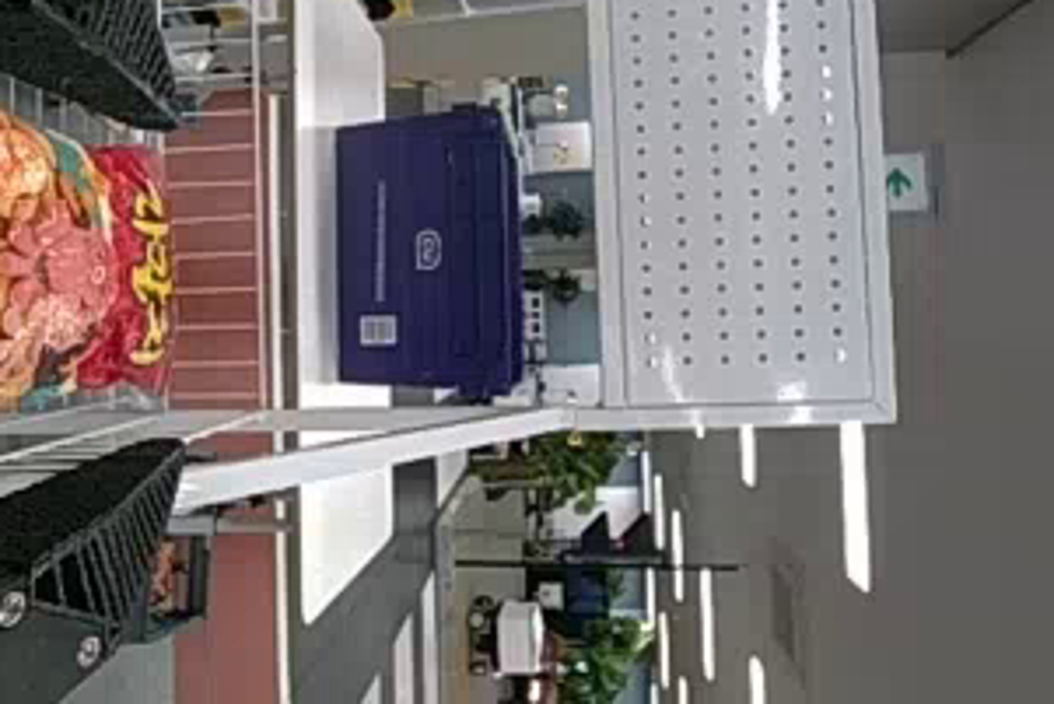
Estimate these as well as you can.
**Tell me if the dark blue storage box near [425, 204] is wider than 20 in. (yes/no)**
no

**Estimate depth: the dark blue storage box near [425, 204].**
The depth is 56.0 in.

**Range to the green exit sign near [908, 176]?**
Maybe 116.5 in.

